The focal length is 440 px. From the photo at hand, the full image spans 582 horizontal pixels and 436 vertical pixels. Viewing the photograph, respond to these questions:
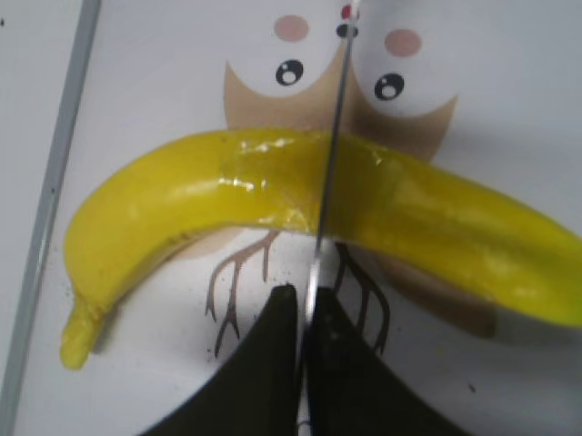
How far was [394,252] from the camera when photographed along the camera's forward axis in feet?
0.466

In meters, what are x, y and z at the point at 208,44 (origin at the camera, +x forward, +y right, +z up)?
(0.187, -0.035, 0.067)

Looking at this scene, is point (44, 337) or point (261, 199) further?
point (44, 337)

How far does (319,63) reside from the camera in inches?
7.07

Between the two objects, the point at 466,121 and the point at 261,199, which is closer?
the point at 261,199

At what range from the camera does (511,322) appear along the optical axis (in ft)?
0.533

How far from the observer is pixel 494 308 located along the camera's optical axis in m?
0.163

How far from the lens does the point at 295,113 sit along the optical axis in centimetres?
17.9

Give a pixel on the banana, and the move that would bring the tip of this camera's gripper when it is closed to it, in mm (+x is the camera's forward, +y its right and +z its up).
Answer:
[183, 201], offset (30, -39, 34)

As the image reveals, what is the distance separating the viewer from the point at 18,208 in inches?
7.79

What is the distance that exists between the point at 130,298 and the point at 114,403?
42 mm

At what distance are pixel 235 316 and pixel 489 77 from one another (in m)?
0.135

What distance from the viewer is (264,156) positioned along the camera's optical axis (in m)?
0.145

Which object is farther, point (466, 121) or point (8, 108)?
point (8, 108)

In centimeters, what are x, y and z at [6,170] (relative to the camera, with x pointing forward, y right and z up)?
(20.0, -12.8, 1.5)

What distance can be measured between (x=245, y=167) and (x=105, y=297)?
2.92 inches

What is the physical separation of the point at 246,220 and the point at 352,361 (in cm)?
7.5

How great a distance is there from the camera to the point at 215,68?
18.6cm
